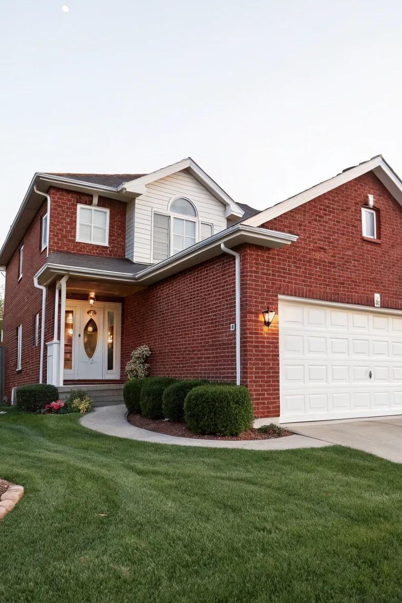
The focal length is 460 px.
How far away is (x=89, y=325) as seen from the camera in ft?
45.9

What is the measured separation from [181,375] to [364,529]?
24.2ft

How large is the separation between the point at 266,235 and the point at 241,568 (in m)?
6.52

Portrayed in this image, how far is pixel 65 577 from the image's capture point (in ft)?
8.83

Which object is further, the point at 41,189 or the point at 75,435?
the point at 41,189

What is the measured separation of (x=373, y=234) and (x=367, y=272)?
1.06m

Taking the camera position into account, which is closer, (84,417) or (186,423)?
(186,423)

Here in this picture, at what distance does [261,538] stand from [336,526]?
26.8 inches

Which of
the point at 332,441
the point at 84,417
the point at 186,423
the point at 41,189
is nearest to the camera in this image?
the point at 332,441

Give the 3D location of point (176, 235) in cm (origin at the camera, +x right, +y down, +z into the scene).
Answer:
(-76, -204, 1468)

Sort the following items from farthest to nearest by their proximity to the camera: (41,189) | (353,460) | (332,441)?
(41,189), (332,441), (353,460)

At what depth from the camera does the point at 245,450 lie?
21.4ft

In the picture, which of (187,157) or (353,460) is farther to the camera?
(187,157)

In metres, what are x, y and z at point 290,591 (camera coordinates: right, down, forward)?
(0.50, 1.64, 2.52)

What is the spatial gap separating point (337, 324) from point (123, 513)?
717cm

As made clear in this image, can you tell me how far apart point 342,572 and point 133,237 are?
1206 centimetres

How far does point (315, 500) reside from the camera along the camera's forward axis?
421cm

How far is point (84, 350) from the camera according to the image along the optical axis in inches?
545

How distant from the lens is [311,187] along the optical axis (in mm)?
9773

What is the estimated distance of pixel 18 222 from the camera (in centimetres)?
1647

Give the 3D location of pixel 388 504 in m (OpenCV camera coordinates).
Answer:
(1.73, 1.87, 4.11)

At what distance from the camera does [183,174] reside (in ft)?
49.6

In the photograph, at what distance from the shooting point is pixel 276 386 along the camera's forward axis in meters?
8.67
